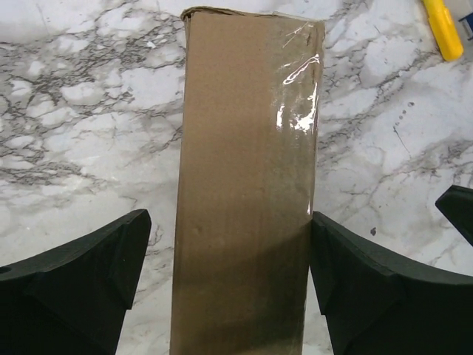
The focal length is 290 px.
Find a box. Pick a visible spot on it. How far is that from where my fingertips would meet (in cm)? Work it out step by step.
Where the fingertips would meet: at (225, 217), depth: about 14.9 cm
Box: at (253, 70), depth: about 12.5 cm
Ahead = object depth - fingertip depth = 12.5 - 14.9 = -2.4 cm
Right of the fingertips: about 1.3 cm
Down from the fingertips: about -6.7 cm
Straight-line distance = sqrt(ahead^2 + right^2 + down^2) = sqrt((-2.4)^2 + 1.3^2 + (-6.7)^2) = 7.2 cm
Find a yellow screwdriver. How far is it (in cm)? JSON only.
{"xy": [440, 20], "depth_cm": 32.0}
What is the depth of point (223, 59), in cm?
12.4
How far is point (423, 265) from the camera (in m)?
0.081
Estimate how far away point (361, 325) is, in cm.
8.3
